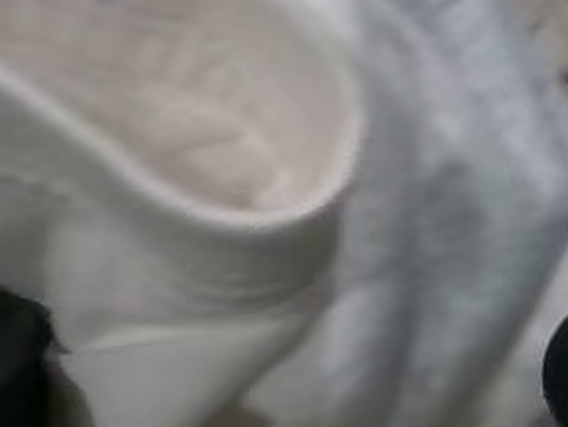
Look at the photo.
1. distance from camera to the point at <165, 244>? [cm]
about 7.4cm
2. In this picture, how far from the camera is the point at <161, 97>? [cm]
about 8.3cm
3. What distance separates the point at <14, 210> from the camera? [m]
about 0.075m
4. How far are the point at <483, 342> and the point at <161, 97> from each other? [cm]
about 5.9cm
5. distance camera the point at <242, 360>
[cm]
about 7.7cm
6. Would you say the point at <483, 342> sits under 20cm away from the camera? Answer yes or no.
yes
